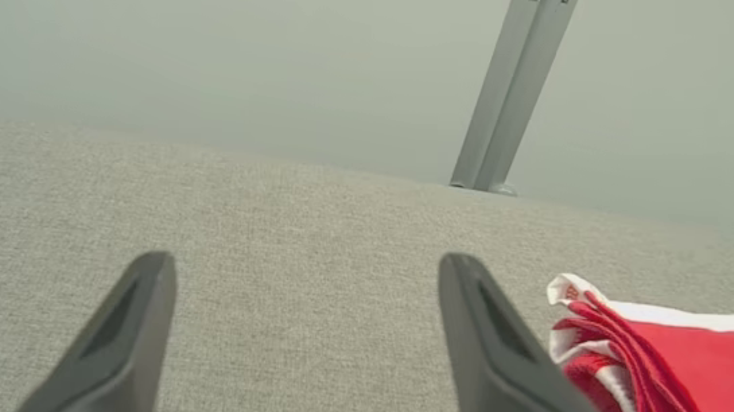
Tell me: point column 224, row 54 or point column 251, row 397, which is nearer the camera?
1) point column 224, row 54 2) point column 251, row 397
2
Which is the more faraway one, point column 515, row 55 or point column 0, row 216?
1) point column 515, row 55 2) point column 0, row 216
1
Are the camera and point column 625, row 61 separated by more than 100 centimeters?
1) No 2) Yes
1
